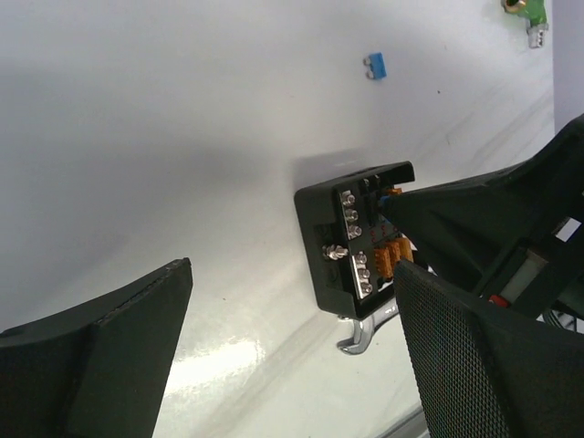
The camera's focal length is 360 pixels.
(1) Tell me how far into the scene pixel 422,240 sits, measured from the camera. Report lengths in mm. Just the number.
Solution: 208
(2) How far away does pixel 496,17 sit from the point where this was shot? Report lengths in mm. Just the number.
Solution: 427
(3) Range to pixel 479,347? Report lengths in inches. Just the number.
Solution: 3.2
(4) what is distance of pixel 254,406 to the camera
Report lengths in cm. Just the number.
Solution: 20.7
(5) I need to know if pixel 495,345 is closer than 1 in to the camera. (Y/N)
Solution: N
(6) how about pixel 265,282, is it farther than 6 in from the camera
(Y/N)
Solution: Y
